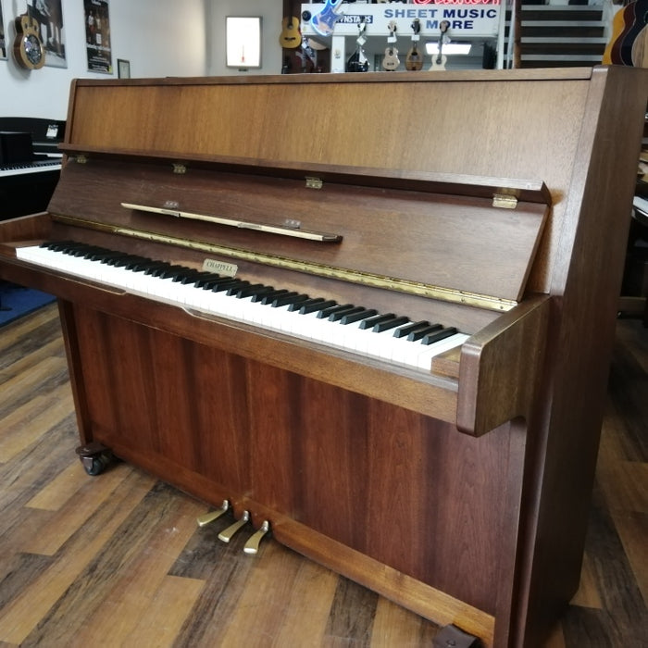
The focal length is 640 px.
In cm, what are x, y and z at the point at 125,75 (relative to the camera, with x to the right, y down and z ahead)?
(-200, -251, 647)

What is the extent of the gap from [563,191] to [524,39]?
260 inches

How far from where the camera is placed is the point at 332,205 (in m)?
1.41

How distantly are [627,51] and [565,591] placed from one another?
4.40 meters

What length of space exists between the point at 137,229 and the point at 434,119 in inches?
34.6

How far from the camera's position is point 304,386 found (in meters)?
1.56

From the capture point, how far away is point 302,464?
1.64 meters

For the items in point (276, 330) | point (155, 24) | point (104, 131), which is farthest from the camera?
point (155, 24)

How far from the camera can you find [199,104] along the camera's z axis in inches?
66.7

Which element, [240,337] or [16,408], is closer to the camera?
[240,337]

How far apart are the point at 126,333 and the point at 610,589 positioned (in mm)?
1505

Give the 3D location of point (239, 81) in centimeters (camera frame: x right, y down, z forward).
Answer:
(-21, -61, 162)

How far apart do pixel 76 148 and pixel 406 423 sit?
124 centimetres

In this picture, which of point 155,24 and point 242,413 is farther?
point 155,24

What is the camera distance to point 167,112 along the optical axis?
5.79ft

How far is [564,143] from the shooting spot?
112cm

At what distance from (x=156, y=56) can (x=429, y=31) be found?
3.08 meters

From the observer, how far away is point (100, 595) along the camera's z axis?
1590 millimetres

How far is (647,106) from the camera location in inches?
51.4

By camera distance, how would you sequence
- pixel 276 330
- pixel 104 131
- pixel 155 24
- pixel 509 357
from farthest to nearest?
pixel 155 24, pixel 104 131, pixel 276 330, pixel 509 357

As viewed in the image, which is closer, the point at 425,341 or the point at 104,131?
the point at 425,341

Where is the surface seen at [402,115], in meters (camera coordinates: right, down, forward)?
(0.16, -0.43, 1.34)

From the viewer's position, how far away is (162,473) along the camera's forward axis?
2.04 meters
